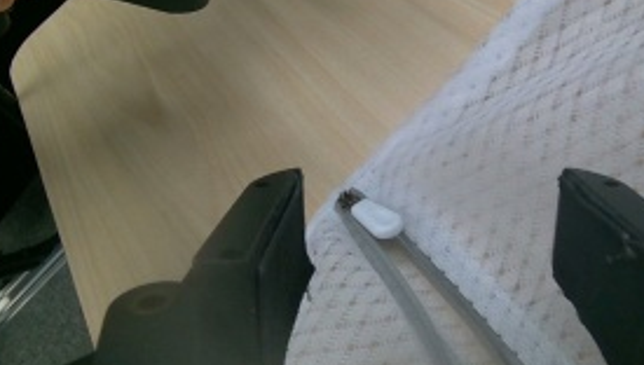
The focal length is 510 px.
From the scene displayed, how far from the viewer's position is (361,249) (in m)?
0.173

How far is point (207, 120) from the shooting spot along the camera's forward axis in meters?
0.244

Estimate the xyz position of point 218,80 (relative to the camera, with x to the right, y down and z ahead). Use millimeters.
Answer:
(-48, -49, 252)

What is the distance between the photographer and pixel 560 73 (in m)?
0.152

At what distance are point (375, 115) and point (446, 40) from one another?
0.040 metres

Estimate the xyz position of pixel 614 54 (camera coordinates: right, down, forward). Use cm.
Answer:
(8.8, -3.8, 14.2)

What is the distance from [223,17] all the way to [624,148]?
207 mm

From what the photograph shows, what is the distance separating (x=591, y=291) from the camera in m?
0.080

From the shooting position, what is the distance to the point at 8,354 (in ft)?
4.220

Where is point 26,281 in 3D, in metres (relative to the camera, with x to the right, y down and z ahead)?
(-0.707, 0.241, 1.329)

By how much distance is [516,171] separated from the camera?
6.15 inches

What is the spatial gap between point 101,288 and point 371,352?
0.444 ft

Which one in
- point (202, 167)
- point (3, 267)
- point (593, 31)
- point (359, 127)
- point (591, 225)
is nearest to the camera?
point (591, 225)

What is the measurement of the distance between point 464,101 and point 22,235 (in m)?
1.510

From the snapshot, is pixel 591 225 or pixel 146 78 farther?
pixel 146 78

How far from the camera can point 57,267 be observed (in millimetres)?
1324

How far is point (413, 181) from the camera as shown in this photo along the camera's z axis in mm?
174

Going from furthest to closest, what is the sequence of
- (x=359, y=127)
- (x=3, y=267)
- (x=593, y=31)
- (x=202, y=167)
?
(x=3, y=267) > (x=202, y=167) > (x=359, y=127) > (x=593, y=31)

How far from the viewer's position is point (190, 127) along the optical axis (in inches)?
9.76

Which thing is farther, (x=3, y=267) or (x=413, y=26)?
(x=3, y=267)

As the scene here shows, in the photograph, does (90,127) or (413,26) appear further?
(90,127)

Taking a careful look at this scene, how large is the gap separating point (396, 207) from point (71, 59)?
0.828 ft

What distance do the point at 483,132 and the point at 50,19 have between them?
0.326 metres
